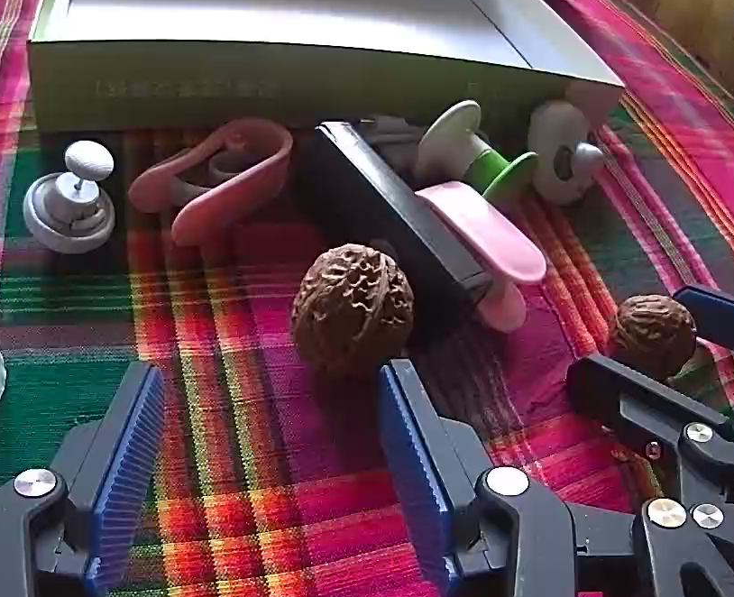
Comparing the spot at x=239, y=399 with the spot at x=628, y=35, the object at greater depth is the spot at x=628, y=35.
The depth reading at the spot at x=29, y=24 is 19 centimeters.
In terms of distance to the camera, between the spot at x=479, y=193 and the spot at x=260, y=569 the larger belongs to the spot at x=479, y=193.
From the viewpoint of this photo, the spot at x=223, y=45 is 15 centimeters away.
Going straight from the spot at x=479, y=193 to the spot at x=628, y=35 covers 34 centimeters.
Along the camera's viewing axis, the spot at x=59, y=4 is 17 centimeters out.
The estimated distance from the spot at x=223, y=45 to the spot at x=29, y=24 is 12 centimeters.
